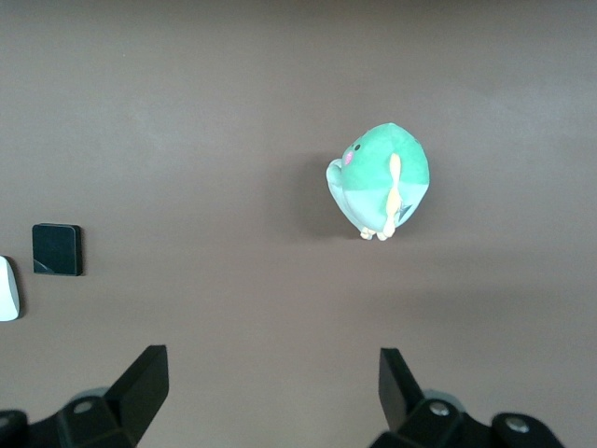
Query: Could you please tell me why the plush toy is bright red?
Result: It's actually green, not red.
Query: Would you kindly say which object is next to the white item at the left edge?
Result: A small black object is next to the white item.
Query: Where along the depth axis is the spot @ (6,288), counting from the camera? No need to be exact.
Result: 595 millimeters.
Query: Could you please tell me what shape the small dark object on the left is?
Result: It is roughly square with slightly rounded corners.
Query: At what distance from the camera does the spot @ (56,248) appear? No need to be exact.
Result: 591 millimeters.
